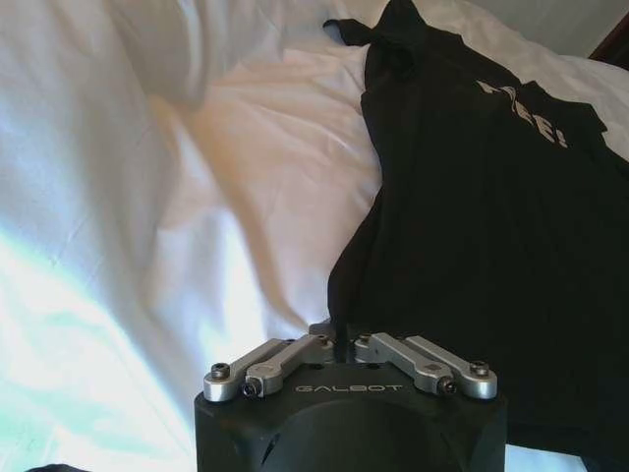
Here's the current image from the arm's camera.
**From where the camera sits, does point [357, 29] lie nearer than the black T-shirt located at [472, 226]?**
no

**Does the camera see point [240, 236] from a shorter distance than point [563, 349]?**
yes

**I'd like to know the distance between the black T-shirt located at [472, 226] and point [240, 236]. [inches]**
7.6

